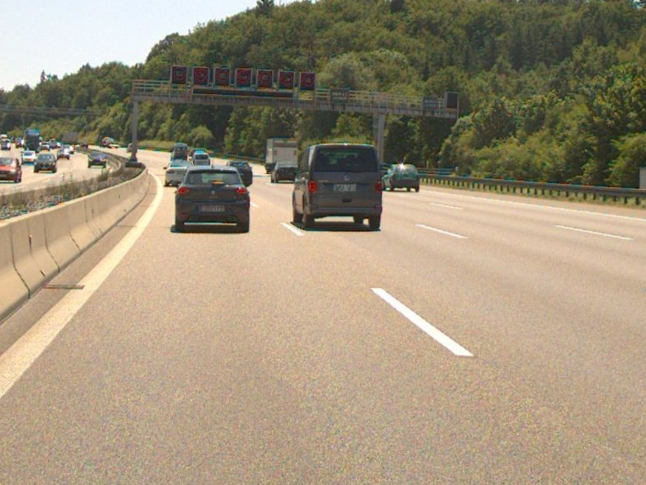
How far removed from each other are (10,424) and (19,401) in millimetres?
740

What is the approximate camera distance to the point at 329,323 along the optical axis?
42.4 feet

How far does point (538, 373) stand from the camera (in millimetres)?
9991

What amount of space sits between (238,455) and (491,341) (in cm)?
494

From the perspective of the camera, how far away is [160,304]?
14.3m

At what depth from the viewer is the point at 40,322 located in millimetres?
12587

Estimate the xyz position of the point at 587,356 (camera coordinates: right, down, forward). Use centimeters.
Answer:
(214, 88, 1102)

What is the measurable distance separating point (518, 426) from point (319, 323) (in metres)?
5.06

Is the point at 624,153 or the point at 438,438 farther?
the point at 624,153

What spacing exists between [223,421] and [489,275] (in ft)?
36.6

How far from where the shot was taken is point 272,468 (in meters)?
6.77

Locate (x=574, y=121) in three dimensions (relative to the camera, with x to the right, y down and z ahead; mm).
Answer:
(14886, -6860, 79458)

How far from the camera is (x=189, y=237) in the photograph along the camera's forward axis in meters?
26.8

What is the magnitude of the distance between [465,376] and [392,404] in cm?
116

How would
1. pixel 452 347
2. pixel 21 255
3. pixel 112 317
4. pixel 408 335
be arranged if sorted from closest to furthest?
pixel 452 347, pixel 408 335, pixel 112 317, pixel 21 255

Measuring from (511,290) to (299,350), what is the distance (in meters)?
6.09

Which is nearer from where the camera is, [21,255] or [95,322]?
[95,322]

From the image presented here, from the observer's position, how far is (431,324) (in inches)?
507

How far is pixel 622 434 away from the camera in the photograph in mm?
7801

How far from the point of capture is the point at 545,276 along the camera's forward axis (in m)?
18.7

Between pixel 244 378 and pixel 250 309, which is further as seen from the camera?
pixel 250 309

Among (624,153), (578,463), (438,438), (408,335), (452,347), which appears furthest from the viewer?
(624,153)

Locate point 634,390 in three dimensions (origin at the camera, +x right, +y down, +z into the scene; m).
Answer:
(2.15, 0.97, 9.38)
